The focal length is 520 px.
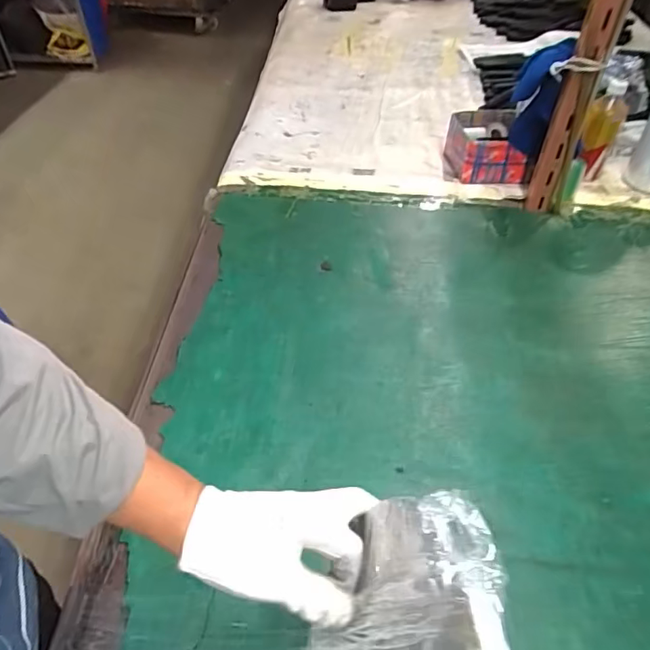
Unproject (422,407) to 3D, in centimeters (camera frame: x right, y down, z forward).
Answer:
(12.1, 10.3, 65.1)

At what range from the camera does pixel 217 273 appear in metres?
0.809

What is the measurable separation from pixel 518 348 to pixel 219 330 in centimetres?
40.8

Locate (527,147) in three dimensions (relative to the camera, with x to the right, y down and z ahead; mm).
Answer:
(334, -294, 861)

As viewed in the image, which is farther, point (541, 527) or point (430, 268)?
point (430, 268)

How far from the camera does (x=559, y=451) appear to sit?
1.971 ft

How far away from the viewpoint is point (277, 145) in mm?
1044

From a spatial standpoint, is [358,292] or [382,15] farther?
[382,15]

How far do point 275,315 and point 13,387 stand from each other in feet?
1.514

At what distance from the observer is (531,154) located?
2.830ft

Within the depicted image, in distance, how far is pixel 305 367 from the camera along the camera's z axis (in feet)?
2.279

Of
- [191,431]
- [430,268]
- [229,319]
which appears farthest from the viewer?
[430,268]

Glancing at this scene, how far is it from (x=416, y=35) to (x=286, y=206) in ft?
2.556

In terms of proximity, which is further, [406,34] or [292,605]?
[406,34]

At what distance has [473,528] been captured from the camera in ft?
0.824

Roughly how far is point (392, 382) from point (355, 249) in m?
0.260

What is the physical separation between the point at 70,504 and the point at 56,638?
0.233 meters

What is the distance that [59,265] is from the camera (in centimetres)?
191.4

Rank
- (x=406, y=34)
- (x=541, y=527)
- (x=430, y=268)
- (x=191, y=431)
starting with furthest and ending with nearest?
(x=406, y=34) → (x=430, y=268) → (x=191, y=431) → (x=541, y=527)

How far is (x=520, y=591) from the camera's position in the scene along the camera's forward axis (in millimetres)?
505

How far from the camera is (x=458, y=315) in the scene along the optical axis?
750 millimetres

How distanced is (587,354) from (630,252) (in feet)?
0.752

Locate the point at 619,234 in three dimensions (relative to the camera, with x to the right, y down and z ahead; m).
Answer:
(0.474, -0.146, 0.841)
